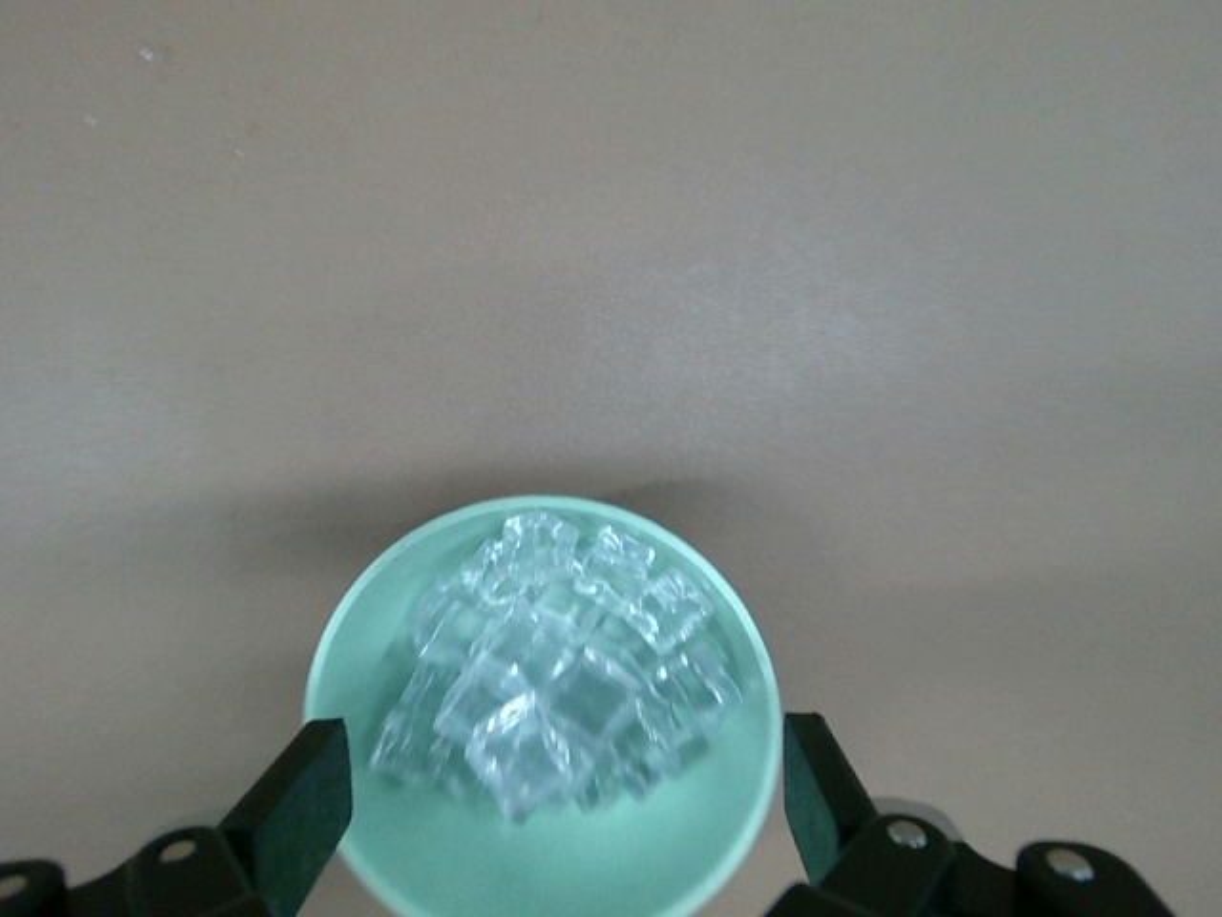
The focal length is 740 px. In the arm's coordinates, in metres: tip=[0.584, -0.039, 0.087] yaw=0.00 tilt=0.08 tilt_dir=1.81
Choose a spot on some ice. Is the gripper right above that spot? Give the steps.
Ice: pixel (554, 669)
Where the gripper would land: (582, 646)
Gap right in the picture ≈ -0.009 m
Gap up in the picture ≈ -0.007 m
Picture right, in the arm's axes = (cos(yaw), sin(yaw)) = (cos(0.00), sin(0.00)) = (1.000, 0.000)
Picture up, in the arm's axes = (-sin(yaw), cos(yaw)) = (0.000, 1.000)
Move = gap right × picture right + gap up × picture up = -0.009 × (1.000, 0.000) + (-0.007) × (0.000, 1.000) = (-0.009, -0.007) m
Target = tip + move = (0.584, -0.039) + (-0.009, -0.007) = (0.575, -0.046) m
Distance to move = √((-0.009)² + (-0.007)²) = 0.011 m
Lined up (within 0.02 m)? 0.011 < 0.02, so yes
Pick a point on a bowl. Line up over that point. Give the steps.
Bowl: pixel (382, 849)
Where the gripper would land: (582, 646)
Gap right in the picture ≈ -0.059 m
Gap up in the picture ≈ -0.055 m
Picture right, in the arm's axes = (cos(yaw), sin(yaw)) = (cos(0.00), sin(0.00)) = (1.000, 0.000)
Picture up, in the arm's axes = (-sin(yaw), cos(yaw)) = (0.000, 1.000)
Move = gap right × picture right + gap up × picture up = -0.059 × (1.000, 0.000) + (-0.055) × (0.000, 1.000) = (-0.059, -0.055) m
Target = tip + move = (0.584, -0.039) + (-0.059, -0.055) = (0.525, -0.094) m
Distance to move = √((-0.059)² + (-0.055)²) = 0.081 m
Lined up before moving (within 0.02 m)? 0.081 ≥ 0.02, so no
